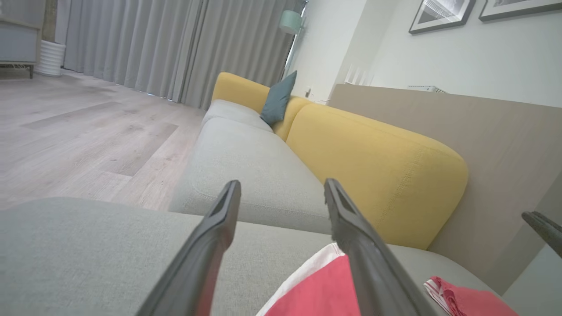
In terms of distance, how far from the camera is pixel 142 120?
6.461 feet

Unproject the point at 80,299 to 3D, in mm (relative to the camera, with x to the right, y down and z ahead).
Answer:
(-214, 141, 215)

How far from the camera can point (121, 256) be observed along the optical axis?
0.279 m

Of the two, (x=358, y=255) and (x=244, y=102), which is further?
(x=244, y=102)

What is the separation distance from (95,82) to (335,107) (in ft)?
10.215

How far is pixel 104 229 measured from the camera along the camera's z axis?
31.7 cm

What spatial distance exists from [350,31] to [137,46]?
2.938 metres

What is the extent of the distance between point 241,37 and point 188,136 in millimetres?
2142

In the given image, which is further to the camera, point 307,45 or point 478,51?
point 307,45

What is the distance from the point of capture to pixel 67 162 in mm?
1014

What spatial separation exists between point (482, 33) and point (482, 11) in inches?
4.84

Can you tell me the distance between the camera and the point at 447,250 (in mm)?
755

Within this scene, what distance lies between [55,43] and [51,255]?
3225 mm

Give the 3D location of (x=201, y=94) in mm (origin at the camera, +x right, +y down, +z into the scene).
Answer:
(-1268, -1180, 3417)

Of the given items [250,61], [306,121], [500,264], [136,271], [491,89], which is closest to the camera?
[136,271]

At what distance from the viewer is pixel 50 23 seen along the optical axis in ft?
7.056

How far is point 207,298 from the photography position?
0.211 ft

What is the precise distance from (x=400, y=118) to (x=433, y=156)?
0.533m

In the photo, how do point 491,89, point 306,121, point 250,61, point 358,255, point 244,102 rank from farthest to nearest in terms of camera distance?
point 250,61 > point 244,102 > point 306,121 > point 491,89 > point 358,255

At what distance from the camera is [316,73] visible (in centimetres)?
229.1

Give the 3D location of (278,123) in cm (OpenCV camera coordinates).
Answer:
(-2.6, -39.9, 191.9)

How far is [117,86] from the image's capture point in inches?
114.95

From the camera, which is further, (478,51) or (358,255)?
(478,51)
